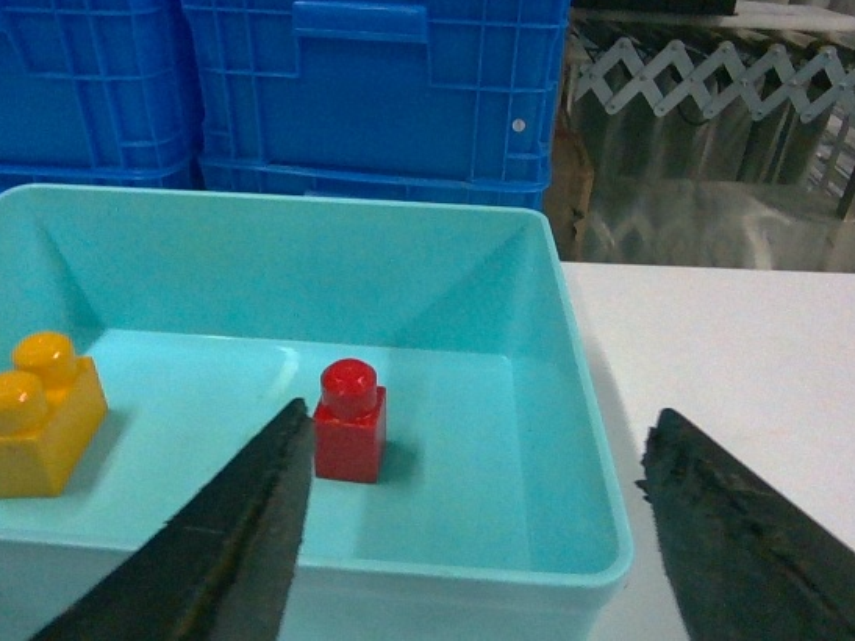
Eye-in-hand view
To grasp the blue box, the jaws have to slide right.
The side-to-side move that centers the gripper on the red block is 4.3 cm to the left.
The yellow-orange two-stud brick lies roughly 25.2 cm from the fingertips.
